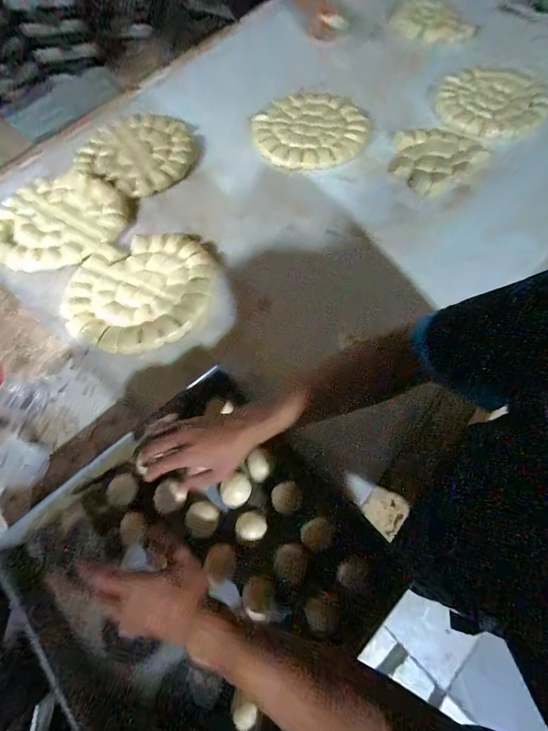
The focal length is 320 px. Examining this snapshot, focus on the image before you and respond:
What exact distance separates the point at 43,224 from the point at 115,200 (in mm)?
171

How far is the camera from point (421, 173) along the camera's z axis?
776mm

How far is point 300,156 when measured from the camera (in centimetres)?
79.5

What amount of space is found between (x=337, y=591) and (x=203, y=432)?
0.980 feet

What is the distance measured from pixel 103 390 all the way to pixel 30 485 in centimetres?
18.1

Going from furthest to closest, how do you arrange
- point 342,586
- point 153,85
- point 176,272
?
point 153,85 > point 176,272 > point 342,586

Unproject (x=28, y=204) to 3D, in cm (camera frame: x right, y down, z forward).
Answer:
(-57.2, -37.5, 75.4)

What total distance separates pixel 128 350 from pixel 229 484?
303 mm

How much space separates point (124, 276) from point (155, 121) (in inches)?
19.14

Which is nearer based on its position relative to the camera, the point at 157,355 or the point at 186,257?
the point at 157,355

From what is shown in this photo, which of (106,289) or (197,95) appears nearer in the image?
(106,289)

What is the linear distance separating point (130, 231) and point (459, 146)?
2.692 ft

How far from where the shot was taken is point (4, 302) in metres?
0.679

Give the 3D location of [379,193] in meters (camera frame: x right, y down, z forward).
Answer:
(0.263, -0.429, 0.811)

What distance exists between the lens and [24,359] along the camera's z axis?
0.620 metres

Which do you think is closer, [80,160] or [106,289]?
[106,289]

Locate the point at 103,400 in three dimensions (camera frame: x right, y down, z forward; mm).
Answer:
(-307, 64, 583)

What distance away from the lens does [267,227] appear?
2.732 ft

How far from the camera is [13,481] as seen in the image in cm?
50.4

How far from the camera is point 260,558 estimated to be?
0.473 m

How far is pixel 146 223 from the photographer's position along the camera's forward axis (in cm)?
74.5

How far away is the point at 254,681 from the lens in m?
0.316

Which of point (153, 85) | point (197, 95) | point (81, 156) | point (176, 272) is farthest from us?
point (197, 95)
